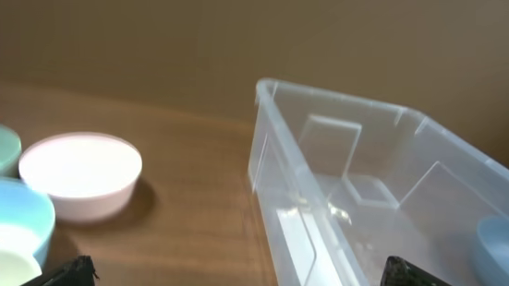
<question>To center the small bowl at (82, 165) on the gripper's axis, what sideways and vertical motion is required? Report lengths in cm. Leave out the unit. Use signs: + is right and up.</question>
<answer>(-19.7, -9.3)</answer>
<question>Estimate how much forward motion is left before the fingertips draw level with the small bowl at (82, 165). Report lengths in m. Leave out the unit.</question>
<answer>0.265</answer>
